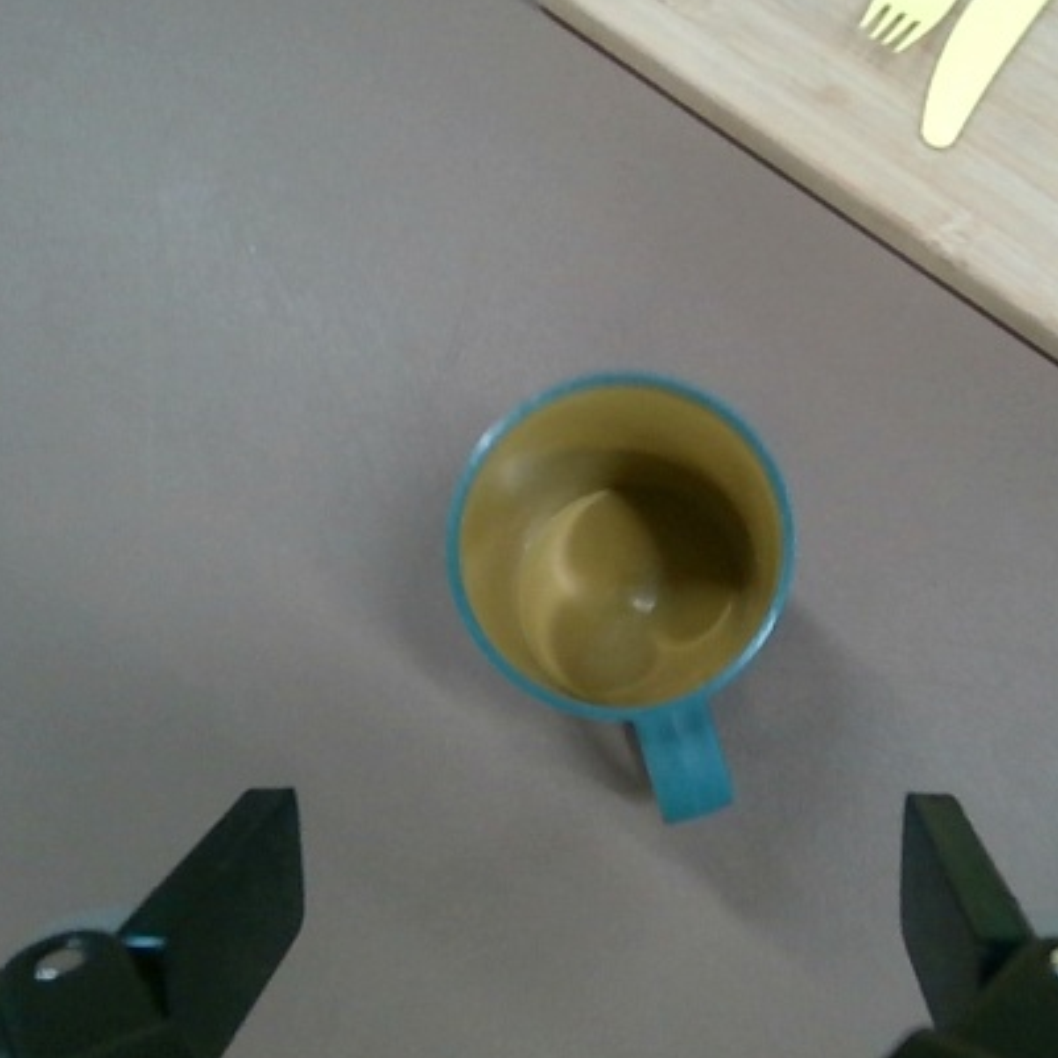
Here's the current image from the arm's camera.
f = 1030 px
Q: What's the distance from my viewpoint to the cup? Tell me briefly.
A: About 334 mm.
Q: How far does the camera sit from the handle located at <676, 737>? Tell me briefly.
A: It's about 238 mm away.
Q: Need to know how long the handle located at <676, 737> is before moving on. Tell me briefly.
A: 26 mm end to end.
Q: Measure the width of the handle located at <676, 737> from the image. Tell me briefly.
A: Maybe 17 mm.
